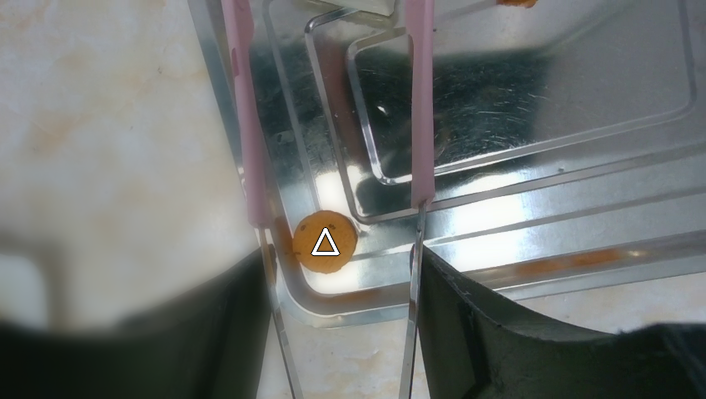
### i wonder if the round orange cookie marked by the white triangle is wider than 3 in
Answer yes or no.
No.

